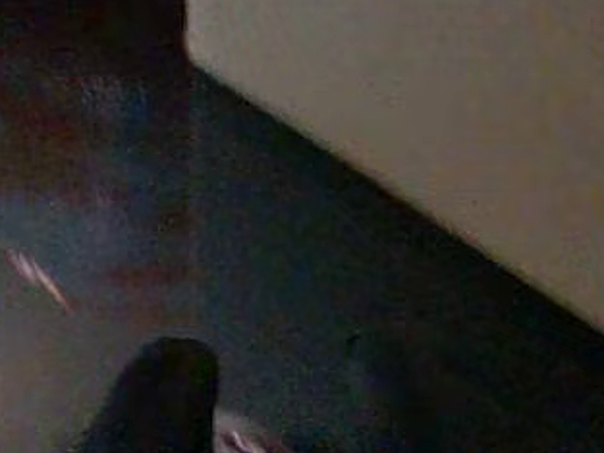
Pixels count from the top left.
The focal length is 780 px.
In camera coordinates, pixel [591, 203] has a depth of 5 inches.
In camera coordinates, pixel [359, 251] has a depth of 6 inches.
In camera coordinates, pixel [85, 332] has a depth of 6 inches.
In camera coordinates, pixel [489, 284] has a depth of 6 inches.
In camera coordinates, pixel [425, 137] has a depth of 6 inches.
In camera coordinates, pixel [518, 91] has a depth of 5 inches.
